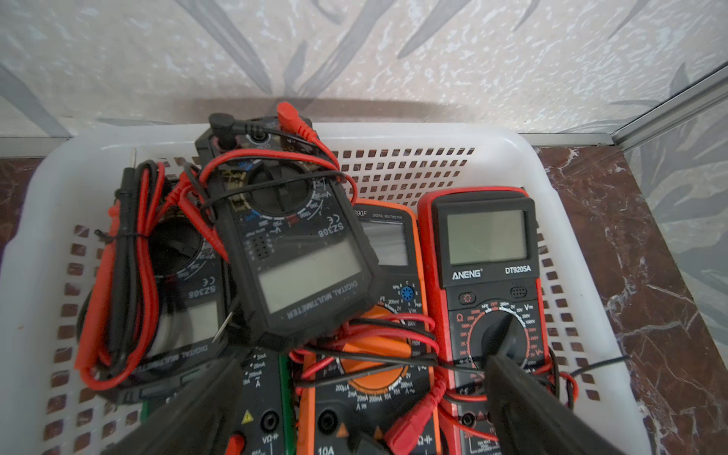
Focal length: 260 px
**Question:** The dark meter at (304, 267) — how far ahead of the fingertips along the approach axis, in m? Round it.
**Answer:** 0.04 metres forward.

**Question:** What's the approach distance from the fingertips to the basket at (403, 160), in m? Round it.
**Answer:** Still 0.16 metres.

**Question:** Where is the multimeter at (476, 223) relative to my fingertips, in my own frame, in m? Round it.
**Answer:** It needs 0.08 metres to the right, 0.01 metres up and 0.10 metres forward.

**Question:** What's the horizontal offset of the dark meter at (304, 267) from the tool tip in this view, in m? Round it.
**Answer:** About 0.03 metres to the left, I think.

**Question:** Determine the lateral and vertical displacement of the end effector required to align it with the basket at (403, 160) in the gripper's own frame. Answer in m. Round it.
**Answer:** To center the basket at (403, 160) on the tool axis, the gripper moves 0.04 metres to the right and 0.04 metres up.

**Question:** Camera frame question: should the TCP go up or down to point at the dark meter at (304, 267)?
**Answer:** Up in the wrist-cam view.

